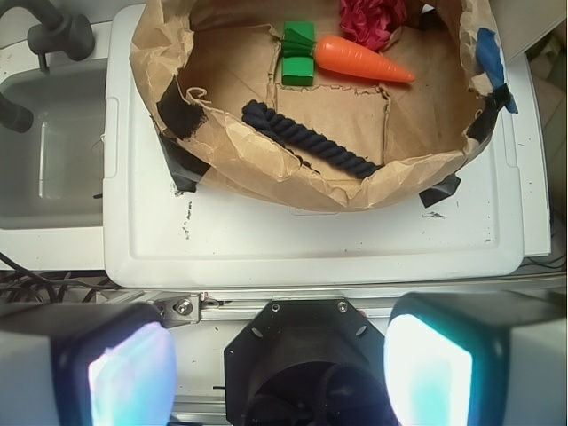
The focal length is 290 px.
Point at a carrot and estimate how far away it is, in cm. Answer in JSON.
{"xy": [340, 55], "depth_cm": 25.0}
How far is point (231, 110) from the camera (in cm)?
27.5
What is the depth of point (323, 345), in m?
0.21
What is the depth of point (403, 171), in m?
0.15
